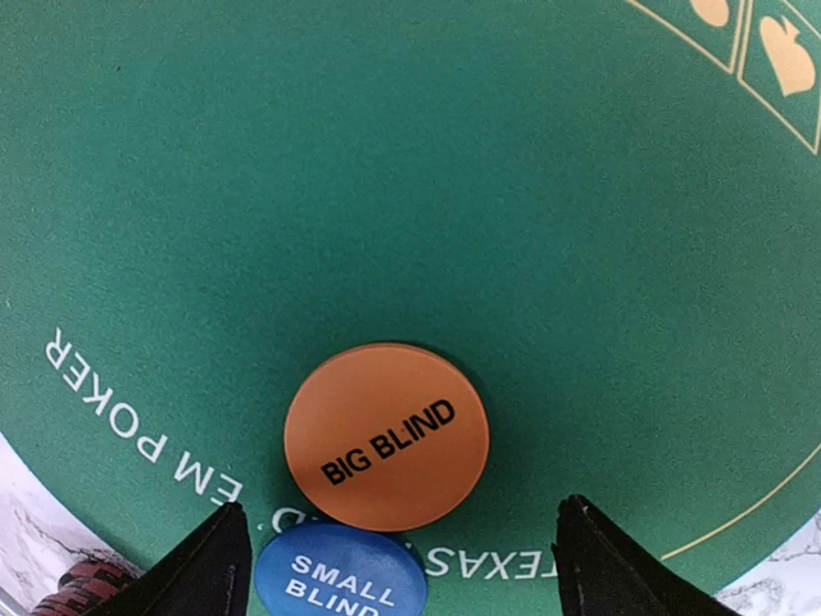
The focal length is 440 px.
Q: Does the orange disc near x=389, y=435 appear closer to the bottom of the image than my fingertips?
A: no
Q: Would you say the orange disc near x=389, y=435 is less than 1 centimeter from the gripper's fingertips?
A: no
